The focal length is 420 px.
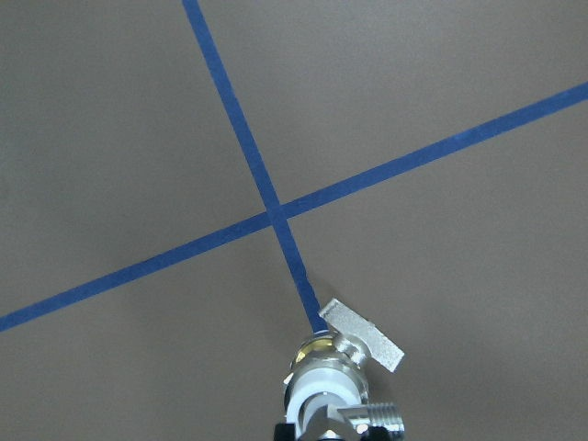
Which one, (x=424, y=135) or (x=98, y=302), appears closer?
(x=424, y=135)

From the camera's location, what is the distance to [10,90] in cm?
30.3

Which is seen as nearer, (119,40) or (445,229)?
(445,229)

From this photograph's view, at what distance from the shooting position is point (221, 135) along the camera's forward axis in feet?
0.934

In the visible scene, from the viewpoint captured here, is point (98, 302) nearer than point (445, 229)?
No

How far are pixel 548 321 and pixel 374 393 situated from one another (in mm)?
117

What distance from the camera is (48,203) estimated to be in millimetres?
300

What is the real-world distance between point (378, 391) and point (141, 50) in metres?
0.279

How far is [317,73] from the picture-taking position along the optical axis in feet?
0.908

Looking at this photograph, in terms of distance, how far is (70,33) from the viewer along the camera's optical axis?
297 mm

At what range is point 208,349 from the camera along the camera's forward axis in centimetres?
28.6

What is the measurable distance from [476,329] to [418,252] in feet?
0.196

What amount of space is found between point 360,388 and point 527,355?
0.123 meters

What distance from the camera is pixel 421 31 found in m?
0.269

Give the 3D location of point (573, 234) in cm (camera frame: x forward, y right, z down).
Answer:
(25.8, 17.1, 1.0)

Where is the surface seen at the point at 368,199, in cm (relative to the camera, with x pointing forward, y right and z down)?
(27.3, 4.8, -1.2)

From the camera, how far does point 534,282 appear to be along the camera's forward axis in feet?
0.857

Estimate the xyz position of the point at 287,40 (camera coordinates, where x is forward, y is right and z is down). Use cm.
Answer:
(27.9, -0.5, -11.7)

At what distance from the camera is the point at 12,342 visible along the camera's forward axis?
303 millimetres

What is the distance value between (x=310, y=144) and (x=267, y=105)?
3.9 centimetres

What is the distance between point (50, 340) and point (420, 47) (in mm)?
321
